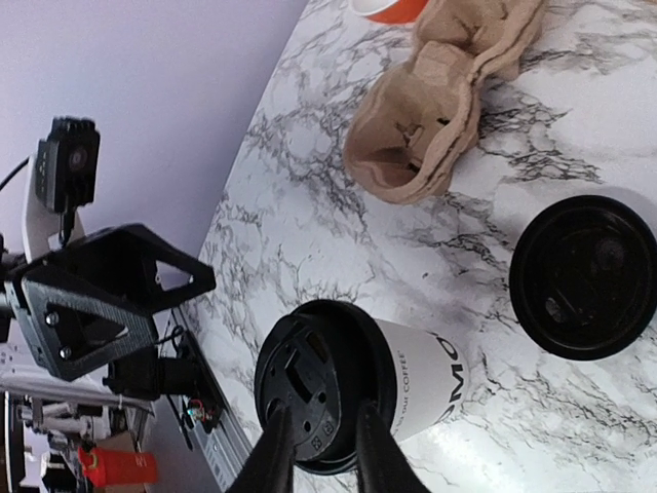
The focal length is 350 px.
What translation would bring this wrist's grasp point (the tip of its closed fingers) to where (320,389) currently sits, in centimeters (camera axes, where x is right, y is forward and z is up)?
(-0.1, 4.9, -1.0)

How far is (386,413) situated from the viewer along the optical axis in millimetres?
131

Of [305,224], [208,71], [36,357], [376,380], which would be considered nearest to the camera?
[376,380]

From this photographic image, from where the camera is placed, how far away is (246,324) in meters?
0.440

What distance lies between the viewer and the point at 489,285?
0.216 metres

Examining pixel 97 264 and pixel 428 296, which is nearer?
pixel 97 264

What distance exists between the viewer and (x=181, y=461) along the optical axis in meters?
0.526

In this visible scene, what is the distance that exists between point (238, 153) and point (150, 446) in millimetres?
690

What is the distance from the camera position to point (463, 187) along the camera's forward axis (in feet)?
0.813

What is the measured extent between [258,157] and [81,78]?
337 millimetres

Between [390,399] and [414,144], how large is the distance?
20.9cm

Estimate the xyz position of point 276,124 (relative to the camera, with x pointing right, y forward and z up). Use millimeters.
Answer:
(-65, 508, 178)

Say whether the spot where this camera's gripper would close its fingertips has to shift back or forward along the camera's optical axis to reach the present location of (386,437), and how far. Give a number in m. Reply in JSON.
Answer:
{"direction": "back", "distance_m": 0.019}

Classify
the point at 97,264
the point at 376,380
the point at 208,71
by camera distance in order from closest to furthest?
the point at 376,380, the point at 97,264, the point at 208,71

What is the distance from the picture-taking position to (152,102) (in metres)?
0.531

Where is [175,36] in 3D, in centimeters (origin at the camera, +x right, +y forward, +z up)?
(-25.2, 50.8, 35.9)

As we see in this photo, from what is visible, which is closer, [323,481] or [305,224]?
[323,481]

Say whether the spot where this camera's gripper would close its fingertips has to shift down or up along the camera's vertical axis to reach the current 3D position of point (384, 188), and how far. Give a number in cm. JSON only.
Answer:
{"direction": "up", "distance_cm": 8.9}

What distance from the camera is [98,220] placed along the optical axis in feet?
1.784

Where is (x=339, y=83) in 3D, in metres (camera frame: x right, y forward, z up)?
(0.024, 0.408, 0.197)

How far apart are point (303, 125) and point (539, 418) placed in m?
0.412

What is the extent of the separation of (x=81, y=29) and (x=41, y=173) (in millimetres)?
461

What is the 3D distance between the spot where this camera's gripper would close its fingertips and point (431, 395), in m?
0.093

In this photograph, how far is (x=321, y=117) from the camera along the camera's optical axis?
418mm

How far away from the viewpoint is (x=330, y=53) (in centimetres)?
44.3

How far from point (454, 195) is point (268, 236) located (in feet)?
0.846

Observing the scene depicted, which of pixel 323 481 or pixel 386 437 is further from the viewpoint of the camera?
pixel 323 481
